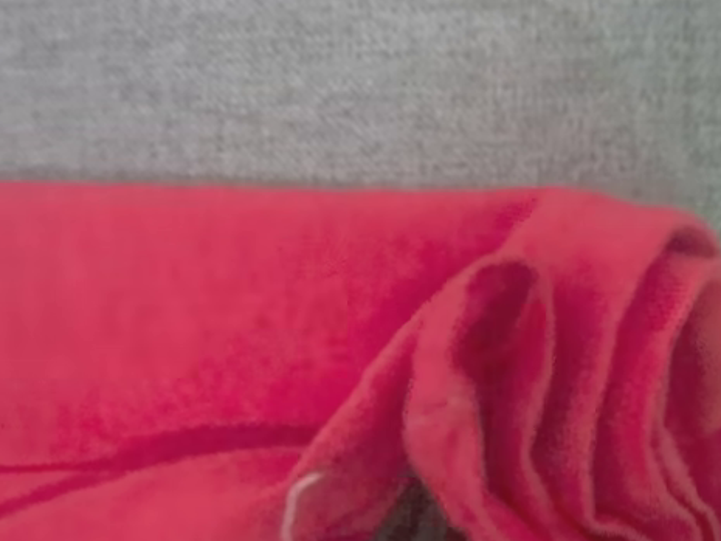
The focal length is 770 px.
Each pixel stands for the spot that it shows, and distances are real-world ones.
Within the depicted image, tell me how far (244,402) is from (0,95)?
2.39 inches

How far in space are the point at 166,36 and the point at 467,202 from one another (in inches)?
2.02

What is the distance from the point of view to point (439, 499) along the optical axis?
0.294 feet

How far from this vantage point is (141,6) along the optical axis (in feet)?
0.404

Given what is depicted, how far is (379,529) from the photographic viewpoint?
0.295 ft

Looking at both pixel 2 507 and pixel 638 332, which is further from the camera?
pixel 2 507

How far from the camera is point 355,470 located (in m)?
0.097

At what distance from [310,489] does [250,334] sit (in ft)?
0.068

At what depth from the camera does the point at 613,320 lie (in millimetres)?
83

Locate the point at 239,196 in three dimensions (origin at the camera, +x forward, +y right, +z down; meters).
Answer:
(0.107, -0.014, -0.009)

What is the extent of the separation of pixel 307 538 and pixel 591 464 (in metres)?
0.038

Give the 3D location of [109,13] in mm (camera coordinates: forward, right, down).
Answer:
(125, -33, -36)

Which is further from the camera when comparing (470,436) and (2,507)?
(2,507)

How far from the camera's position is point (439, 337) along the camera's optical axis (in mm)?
90

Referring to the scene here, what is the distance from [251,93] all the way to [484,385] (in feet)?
0.170

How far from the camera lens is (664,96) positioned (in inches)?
3.55

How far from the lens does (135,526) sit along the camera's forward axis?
0.107 m

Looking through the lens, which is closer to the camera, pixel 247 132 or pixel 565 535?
pixel 565 535

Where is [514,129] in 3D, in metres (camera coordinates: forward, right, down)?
(0.098, 0.019, -0.018)

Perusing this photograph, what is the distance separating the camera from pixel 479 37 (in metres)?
0.101
